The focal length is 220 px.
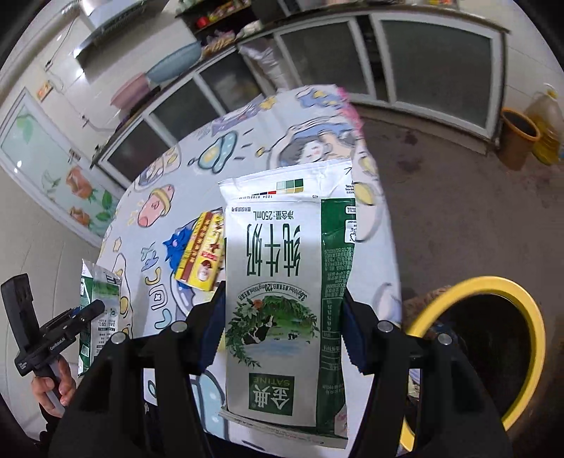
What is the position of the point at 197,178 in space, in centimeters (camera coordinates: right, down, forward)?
(-21.0, -12.6, 50.3)

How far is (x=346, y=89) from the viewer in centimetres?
113.8

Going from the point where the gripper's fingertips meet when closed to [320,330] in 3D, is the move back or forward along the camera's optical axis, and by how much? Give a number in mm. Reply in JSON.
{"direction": "back", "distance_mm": 28}

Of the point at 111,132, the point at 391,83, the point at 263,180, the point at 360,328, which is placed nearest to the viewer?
the point at 360,328

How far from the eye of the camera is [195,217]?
0.42m

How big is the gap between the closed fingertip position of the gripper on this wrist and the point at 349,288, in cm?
13.8

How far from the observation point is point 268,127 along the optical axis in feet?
1.63

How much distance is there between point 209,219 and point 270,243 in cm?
24.3

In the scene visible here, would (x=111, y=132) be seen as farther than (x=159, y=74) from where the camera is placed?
Yes

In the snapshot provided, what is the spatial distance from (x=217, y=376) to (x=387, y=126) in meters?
1.40

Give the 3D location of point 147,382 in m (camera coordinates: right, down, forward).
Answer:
(-0.232, 0.266, 0.249)

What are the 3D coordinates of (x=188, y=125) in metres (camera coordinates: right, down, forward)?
(-0.706, -0.782, 1.399)

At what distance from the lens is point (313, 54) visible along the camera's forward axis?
1.03 m

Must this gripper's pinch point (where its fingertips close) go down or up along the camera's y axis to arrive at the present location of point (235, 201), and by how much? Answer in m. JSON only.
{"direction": "up", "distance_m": 0.053}

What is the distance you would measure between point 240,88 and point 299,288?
1.92 m

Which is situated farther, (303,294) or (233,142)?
(233,142)

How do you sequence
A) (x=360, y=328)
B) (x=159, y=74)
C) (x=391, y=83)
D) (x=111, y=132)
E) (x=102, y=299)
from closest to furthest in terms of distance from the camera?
1. (x=360, y=328)
2. (x=102, y=299)
3. (x=391, y=83)
4. (x=159, y=74)
5. (x=111, y=132)

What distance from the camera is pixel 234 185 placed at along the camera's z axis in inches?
5.22

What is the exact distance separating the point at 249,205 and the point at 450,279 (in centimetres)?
81.0

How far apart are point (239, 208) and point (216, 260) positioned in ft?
0.71

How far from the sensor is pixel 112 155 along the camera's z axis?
3.583 feet

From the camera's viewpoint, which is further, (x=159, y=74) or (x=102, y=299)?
(x=159, y=74)

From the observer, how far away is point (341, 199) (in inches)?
4.60

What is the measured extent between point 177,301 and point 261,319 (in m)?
0.29

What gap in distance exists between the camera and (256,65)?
1.38m

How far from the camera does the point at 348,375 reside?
18.6cm

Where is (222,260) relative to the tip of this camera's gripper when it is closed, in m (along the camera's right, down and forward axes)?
(-0.096, 0.014, 0.205)
